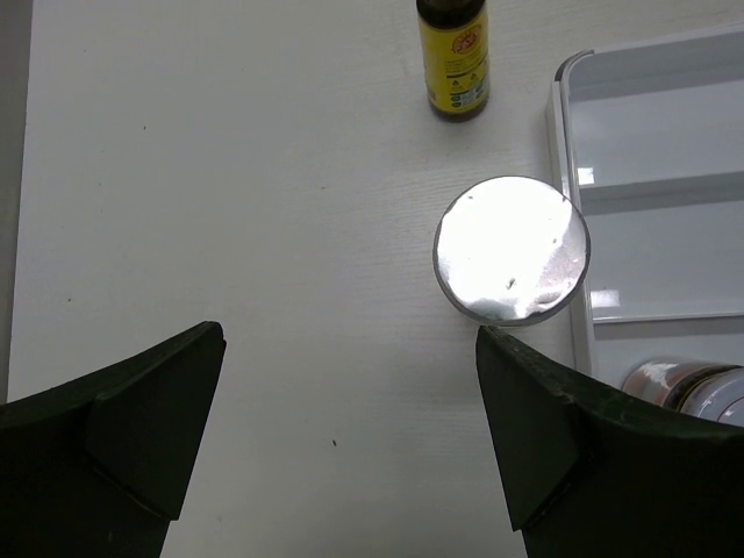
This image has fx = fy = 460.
The span of the silver lid @ (513, 250) from edge to edge is 6 centimeters.
Measured from the camera, the closer of the yellow label @ (456, 52) and the silver lid @ (513, 250) is the silver lid.
The camera sees the white stepped rectangular tray @ (646, 116) at a depth of 30 centimeters.
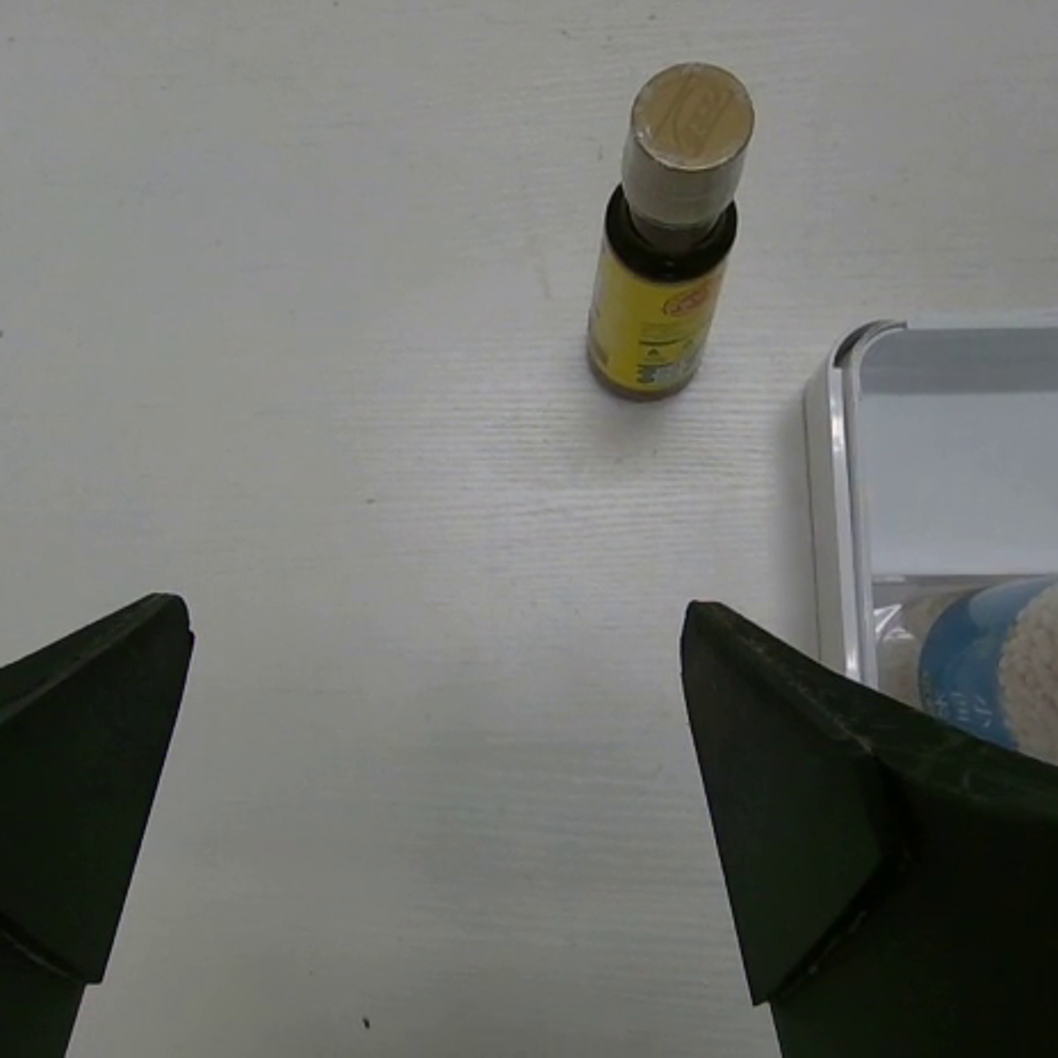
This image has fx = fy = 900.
Measured from the camera, the closer of the silver lid @ (689, 135) and the white stepped rectangular tray @ (1008, 443) is the silver lid.
The camera sees the yellow label @ (648, 327) at a depth of 28 centimeters.
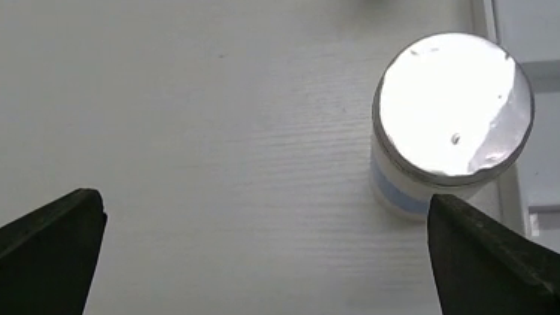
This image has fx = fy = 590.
The camera sees the silver lid @ (454, 97) at a depth of 21 centimeters.
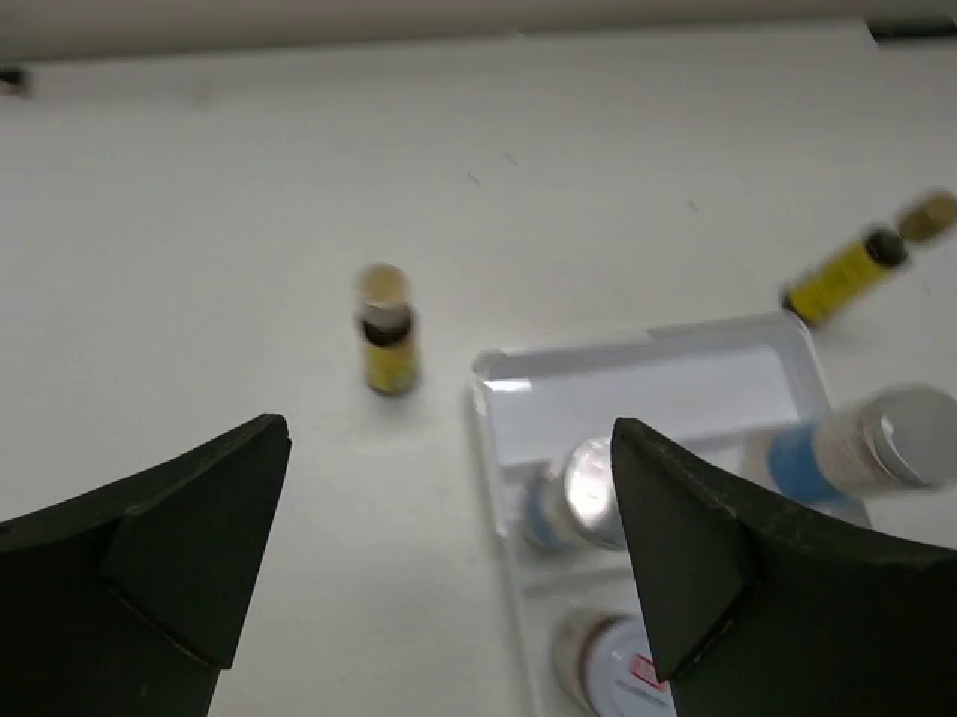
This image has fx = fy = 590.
The camera sees the yellow label @ (853, 272) at a depth of 46 centimeters.
